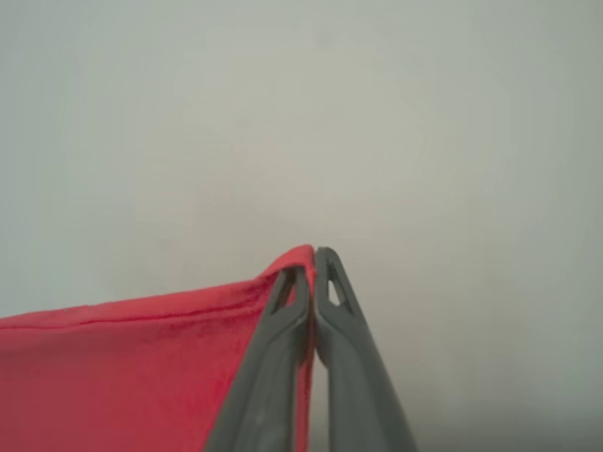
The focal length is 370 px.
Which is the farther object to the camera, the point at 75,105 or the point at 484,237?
the point at 75,105

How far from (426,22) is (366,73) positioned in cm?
5.8

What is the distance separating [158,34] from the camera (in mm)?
365

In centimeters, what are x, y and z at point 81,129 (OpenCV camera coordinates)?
(-25.2, -11.1, 43.6)

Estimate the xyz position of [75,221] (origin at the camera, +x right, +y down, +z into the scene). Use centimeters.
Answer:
(-29.6, -0.5, 49.2)

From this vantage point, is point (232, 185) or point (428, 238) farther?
point (232, 185)

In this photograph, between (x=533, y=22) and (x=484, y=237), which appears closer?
(x=533, y=22)

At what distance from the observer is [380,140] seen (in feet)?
1.071

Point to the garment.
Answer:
(36, 392)

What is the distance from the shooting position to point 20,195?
51.2cm

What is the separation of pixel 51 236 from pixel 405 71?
50.6cm

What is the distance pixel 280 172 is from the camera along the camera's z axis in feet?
1.215

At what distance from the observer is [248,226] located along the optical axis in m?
0.404

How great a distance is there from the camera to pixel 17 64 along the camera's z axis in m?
0.437

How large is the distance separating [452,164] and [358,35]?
134 mm

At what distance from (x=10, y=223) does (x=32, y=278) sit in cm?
8.9

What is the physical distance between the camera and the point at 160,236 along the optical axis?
17.78 inches

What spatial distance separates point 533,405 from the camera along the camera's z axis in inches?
14.54
